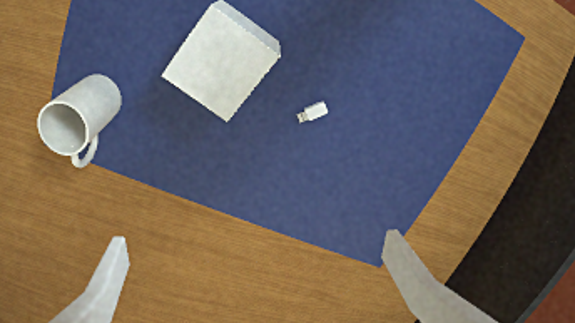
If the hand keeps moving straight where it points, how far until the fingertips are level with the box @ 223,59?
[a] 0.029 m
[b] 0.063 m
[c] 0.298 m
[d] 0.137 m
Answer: [c]
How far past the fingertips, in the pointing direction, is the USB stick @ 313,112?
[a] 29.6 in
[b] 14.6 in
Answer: [b]
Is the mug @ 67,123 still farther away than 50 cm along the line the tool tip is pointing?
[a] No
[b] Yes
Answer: [a]
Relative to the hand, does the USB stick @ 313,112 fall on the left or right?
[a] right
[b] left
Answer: [a]
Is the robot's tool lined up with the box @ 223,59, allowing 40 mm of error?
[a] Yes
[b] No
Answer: [a]
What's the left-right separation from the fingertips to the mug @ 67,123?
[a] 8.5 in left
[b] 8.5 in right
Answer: [a]
